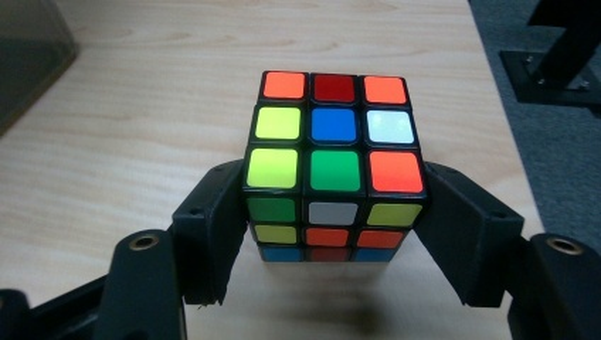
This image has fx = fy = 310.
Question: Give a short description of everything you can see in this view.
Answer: Your two black gripper fingers are on either side of a scrambled puzzle cube with colourful stickers, above a light wooden tabletop. Part of a grey object shows in the upper left corner. Past the table's right edge there is a dark blue-grey floor and a black post-like object on a flat base.

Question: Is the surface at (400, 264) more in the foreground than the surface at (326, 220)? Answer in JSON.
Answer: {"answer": false}

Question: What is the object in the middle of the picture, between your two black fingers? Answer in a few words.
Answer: A scrambled puzzle cube

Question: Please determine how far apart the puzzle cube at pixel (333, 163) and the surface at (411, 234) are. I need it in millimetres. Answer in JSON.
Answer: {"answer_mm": 75}

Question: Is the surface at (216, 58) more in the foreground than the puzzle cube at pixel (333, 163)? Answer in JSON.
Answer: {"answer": false}

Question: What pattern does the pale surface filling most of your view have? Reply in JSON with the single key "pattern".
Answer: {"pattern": "wood grain"}

